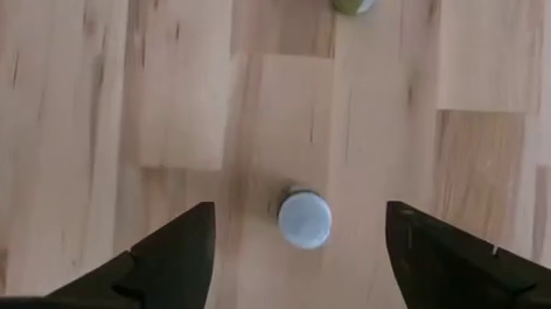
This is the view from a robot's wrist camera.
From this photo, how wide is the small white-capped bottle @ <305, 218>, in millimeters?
18 mm
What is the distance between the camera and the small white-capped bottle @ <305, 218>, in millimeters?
124 mm
